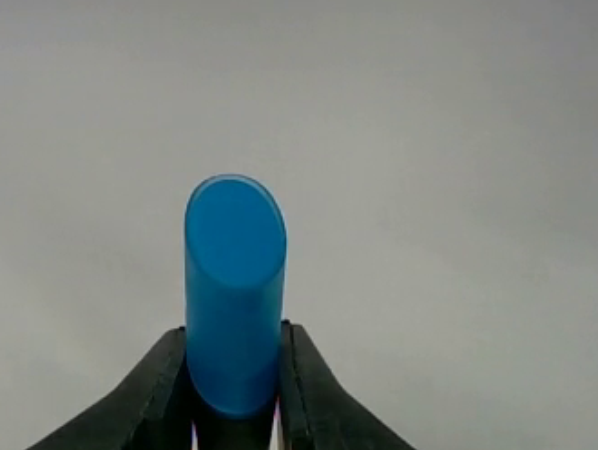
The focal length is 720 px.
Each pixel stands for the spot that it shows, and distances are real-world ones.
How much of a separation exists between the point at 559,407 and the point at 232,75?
263mm

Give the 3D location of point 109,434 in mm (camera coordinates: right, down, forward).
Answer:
(-24, 26, 88)

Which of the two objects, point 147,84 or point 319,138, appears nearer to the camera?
point 319,138

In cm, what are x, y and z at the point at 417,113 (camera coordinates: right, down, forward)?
(5.7, -5.4, 35.3)

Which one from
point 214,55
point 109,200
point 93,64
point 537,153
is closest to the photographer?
point 537,153

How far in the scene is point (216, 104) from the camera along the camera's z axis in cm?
43.7

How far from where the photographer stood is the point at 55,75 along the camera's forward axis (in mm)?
551

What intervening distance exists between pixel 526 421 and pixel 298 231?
0.490 ft

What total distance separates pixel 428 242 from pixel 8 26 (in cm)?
45.4

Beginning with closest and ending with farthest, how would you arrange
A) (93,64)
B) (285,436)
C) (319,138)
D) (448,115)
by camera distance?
(285,436), (448,115), (319,138), (93,64)

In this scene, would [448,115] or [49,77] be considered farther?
[49,77]

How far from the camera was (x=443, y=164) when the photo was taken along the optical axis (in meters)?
0.339

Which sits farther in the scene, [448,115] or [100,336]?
[100,336]

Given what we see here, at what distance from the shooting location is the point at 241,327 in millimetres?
109

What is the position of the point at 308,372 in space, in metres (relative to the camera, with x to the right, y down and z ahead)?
(0.001, 0.023, 0.110)

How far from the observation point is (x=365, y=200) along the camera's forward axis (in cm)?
36.0

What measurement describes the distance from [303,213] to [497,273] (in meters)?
0.111

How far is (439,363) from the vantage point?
1.047 ft

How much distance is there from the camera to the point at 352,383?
34.2cm

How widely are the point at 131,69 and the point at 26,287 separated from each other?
0.176m

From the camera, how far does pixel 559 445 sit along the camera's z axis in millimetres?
283

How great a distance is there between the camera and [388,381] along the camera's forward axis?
13.04 inches

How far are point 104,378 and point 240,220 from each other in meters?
0.372
